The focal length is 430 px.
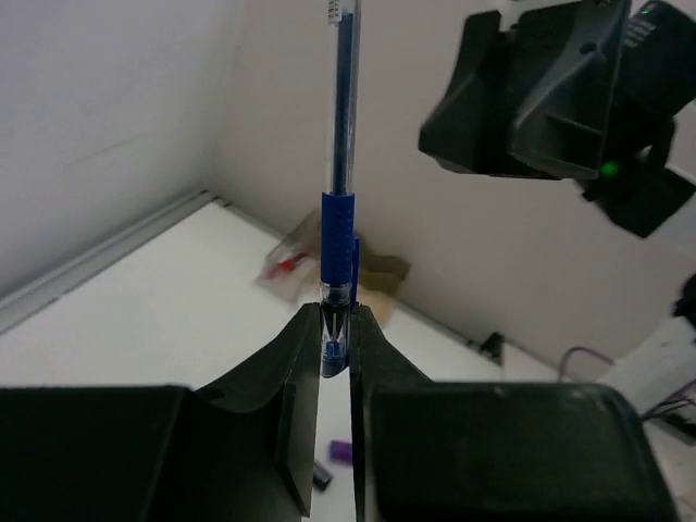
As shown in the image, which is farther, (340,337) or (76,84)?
(76,84)

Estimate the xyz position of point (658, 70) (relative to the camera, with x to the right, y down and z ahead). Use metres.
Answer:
(0.210, -0.131, 0.289)

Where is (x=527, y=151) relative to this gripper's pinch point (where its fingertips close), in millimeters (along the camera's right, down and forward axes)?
(92, -71, 56)

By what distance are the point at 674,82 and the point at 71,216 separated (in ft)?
2.380

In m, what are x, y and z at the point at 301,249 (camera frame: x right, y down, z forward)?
(-0.104, -0.024, 0.883)

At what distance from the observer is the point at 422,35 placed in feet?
2.329

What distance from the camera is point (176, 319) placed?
0.637 metres

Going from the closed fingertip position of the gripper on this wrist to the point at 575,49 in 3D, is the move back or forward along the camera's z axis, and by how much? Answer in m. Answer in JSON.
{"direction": "forward", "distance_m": 0.077}

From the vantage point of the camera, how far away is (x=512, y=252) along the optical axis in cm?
85.2

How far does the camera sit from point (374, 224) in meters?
0.908

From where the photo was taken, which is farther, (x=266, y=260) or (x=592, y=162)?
(x=266, y=260)

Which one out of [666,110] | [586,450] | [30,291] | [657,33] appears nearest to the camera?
[586,450]

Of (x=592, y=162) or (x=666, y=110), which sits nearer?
(x=592, y=162)

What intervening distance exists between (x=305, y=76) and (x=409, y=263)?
432 millimetres

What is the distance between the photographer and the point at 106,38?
52.6cm

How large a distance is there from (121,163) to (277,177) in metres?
0.326

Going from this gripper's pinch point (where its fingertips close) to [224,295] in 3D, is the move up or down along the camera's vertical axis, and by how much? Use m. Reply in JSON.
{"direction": "down", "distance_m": 0.038}

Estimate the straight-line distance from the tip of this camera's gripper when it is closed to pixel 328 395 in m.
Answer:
0.533

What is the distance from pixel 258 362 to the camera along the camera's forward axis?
9.2cm

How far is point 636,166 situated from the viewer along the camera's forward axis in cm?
32.5

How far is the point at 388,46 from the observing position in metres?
0.733

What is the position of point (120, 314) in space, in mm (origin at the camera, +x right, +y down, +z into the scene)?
(-329, 76, 601)

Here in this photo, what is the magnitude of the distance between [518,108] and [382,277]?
0.606 meters

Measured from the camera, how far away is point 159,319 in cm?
62.4

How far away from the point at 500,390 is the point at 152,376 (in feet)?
1.976

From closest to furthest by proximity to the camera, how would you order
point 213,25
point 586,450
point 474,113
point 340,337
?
point 586,450 < point 340,337 < point 474,113 < point 213,25

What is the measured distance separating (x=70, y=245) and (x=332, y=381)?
1.506ft
